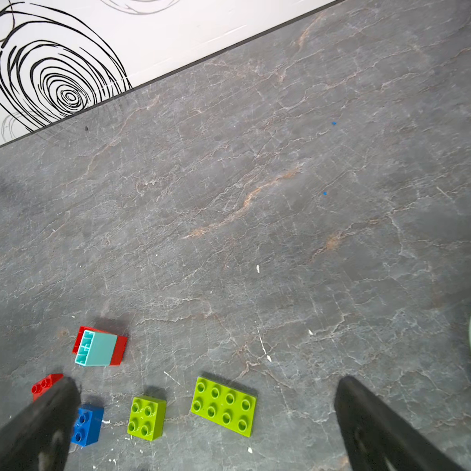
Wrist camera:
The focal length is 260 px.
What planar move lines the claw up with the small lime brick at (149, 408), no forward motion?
Left by 0.063 metres, down by 0.185 metres
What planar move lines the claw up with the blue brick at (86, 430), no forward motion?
Left by 0.138 metres, down by 0.226 metres
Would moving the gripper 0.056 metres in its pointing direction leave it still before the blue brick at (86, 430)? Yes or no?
Yes
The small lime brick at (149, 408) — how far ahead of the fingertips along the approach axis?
0.107 metres
